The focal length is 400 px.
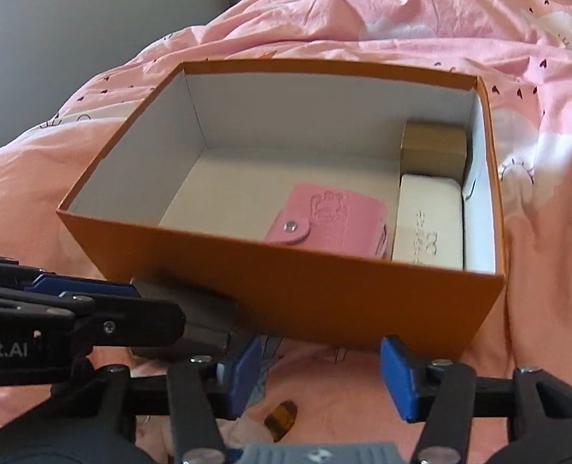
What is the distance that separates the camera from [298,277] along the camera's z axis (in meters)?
0.23

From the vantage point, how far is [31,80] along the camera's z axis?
3.825ft

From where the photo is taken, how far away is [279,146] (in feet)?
1.43

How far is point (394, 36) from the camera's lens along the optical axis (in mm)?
607

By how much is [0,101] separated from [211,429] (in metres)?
1.50

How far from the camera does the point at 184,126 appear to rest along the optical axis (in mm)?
409

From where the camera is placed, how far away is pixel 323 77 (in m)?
0.35

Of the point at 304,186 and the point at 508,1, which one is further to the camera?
the point at 508,1

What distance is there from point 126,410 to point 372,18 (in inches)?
27.39

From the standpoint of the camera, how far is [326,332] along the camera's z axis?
271 millimetres

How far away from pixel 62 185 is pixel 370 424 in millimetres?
347

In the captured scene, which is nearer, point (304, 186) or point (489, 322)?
point (489, 322)

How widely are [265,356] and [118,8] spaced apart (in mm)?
1666

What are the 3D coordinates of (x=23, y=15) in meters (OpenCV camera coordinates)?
(-0.952, -0.770, 1.042)

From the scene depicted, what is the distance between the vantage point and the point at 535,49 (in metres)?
0.43

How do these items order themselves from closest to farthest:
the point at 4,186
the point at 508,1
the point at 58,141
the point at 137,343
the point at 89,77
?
the point at 137,343 → the point at 4,186 → the point at 58,141 → the point at 508,1 → the point at 89,77

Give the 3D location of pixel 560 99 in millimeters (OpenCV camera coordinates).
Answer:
(294, -150, 344)
